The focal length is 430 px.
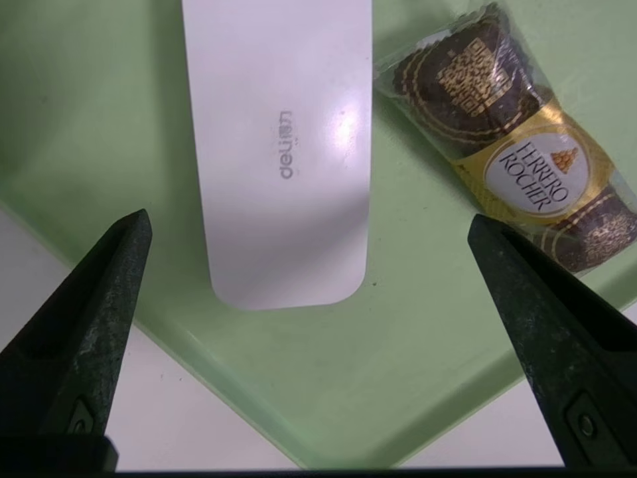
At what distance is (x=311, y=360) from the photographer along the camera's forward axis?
0.213 meters

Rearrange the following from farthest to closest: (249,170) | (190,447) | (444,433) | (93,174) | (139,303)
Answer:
(444,433) > (190,447) > (139,303) > (93,174) > (249,170)

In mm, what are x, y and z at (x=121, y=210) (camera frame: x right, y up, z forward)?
(-84, 12, 174)

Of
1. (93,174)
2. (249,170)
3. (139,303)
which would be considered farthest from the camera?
(139,303)

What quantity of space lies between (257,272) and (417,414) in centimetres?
13.1

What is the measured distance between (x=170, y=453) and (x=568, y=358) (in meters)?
0.207

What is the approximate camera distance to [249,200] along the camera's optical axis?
150mm

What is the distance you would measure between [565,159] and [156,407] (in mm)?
211

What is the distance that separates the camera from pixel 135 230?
0.350 ft

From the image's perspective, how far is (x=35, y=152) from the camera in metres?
0.162

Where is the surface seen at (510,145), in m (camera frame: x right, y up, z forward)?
(0.067, 0.033, 0.157)

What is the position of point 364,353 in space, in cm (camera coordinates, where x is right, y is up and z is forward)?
(2.2, -5.7, 21.6)

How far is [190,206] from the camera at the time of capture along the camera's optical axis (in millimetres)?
179

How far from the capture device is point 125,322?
0.097 metres

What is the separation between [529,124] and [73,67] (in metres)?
0.168

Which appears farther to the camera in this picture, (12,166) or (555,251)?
(555,251)

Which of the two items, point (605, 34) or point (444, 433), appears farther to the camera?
point (444, 433)

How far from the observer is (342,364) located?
0.216 m

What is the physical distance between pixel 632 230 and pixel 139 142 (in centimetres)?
19.9

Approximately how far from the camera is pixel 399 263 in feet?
0.667

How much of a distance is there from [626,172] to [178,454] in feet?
0.854

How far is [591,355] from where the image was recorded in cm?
7.9

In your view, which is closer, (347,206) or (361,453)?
(347,206)
